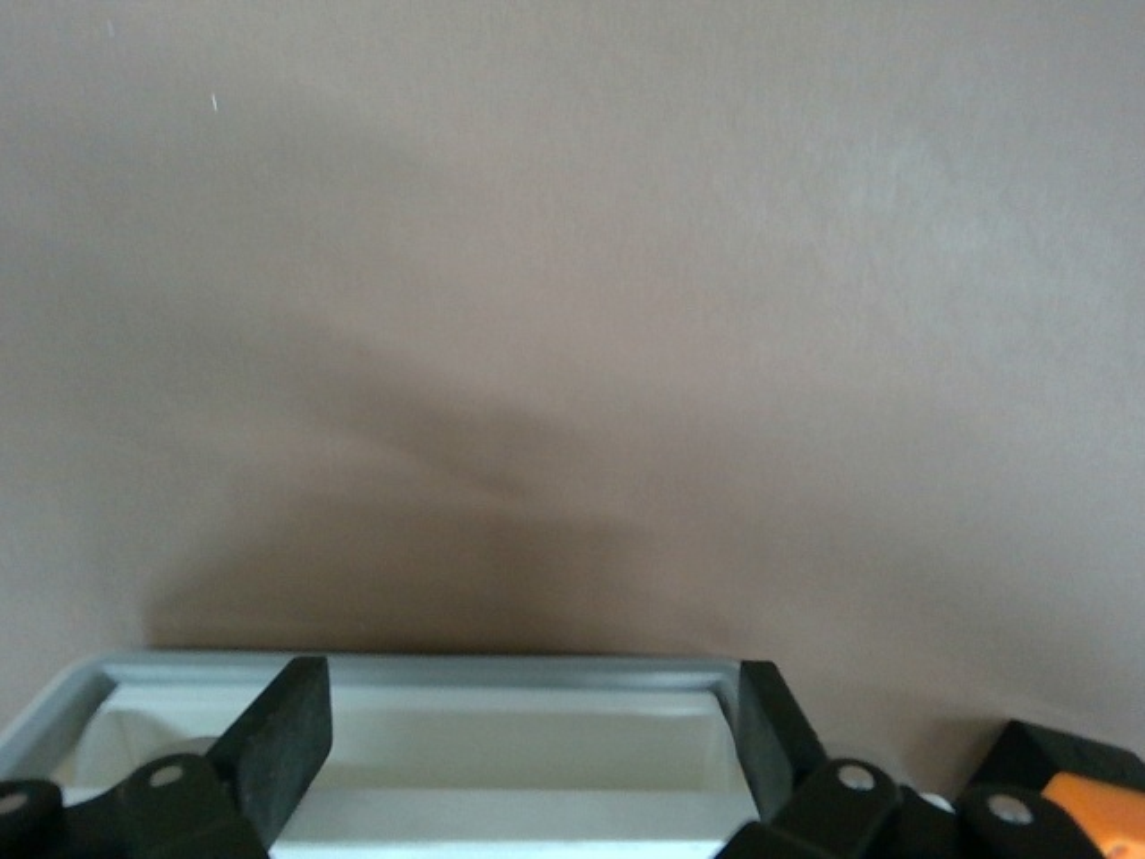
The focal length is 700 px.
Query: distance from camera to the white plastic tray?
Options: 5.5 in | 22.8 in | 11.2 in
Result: 11.2 in
